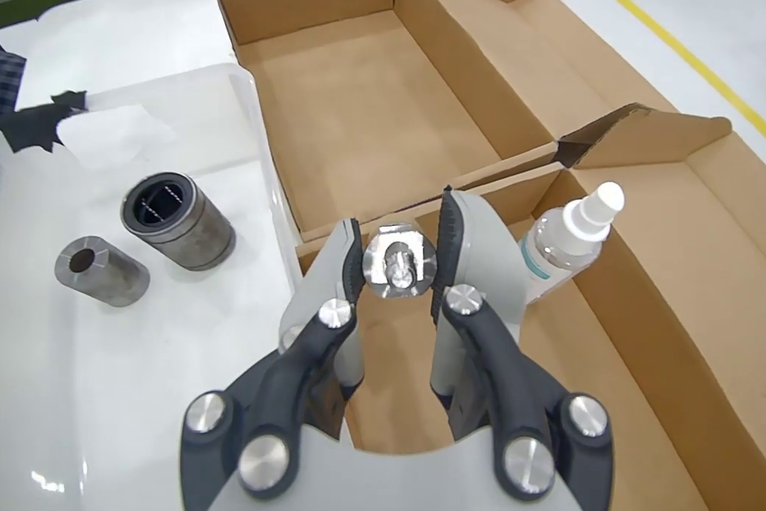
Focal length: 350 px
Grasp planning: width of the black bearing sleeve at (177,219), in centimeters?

about 5.2 cm

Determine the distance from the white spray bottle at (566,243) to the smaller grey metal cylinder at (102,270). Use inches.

about 11.8 in

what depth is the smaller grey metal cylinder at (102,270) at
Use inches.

about 9.2 in

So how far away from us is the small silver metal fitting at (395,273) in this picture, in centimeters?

about 11.1 cm

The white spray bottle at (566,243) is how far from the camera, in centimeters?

about 19.5 cm

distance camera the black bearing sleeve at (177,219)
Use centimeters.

about 23.1 cm

